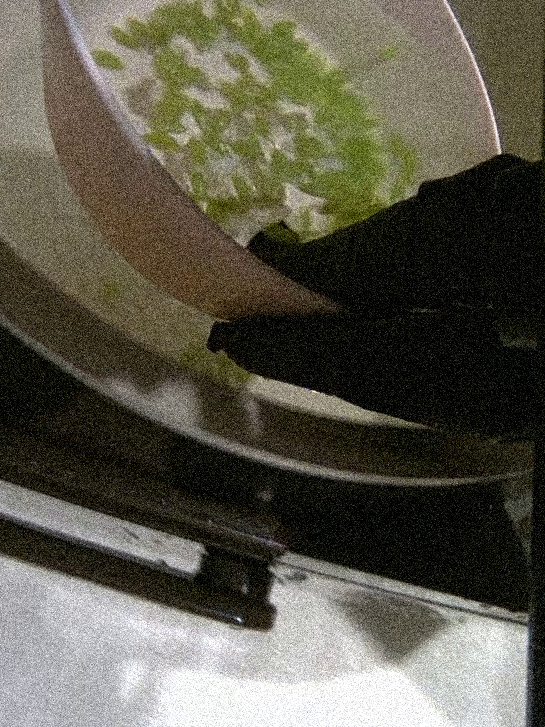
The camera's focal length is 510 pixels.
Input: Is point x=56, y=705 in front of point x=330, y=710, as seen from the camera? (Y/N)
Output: Y
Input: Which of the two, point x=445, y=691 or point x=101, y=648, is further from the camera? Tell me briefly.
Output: point x=445, y=691
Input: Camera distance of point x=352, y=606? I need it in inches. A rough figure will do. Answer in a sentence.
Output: Its depth is about 10 inches.
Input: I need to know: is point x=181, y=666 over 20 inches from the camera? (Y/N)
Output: N
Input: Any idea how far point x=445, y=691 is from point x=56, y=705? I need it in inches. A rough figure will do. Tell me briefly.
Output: About 7 inches.
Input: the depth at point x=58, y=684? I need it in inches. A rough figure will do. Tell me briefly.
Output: Looks like 8 inches.
